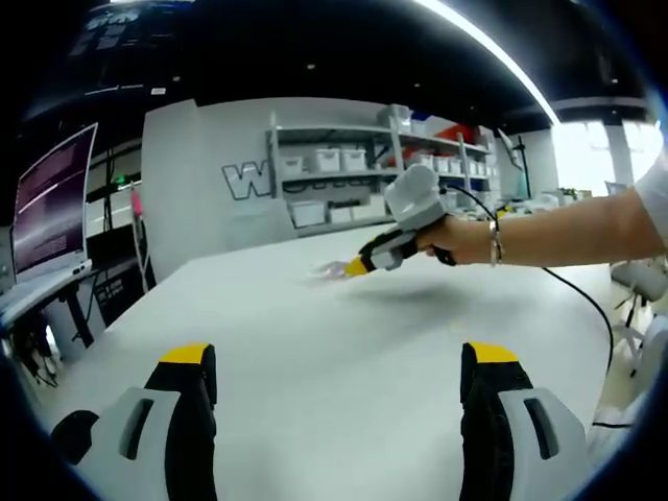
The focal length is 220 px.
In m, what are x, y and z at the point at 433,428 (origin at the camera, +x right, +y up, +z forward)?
(0.064, -0.120, 0.102)

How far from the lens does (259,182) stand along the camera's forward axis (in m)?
2.64

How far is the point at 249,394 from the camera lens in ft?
0.51

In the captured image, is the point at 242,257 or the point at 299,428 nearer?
the point at 299,428

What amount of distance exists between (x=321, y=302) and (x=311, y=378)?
174mm

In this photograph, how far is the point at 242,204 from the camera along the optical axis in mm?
2577

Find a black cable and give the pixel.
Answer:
(601, 312)

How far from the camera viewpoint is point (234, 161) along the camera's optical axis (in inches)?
96.36

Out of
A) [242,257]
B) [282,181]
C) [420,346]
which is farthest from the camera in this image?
[282,181]

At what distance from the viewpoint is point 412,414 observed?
11.9 cm

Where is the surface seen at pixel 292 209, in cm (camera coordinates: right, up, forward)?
(-53.0, 47.3, 253.0)

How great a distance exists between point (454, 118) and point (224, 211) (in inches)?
185.54

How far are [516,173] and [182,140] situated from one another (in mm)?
6616

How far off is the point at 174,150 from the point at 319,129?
73.51 inches

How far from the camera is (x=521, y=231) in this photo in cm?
19.3

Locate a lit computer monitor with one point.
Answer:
(53,204)

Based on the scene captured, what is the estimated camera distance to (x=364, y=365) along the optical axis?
18.6 centimetres

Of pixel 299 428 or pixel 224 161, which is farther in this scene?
pixel 224 161

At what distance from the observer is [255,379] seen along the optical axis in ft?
0.57
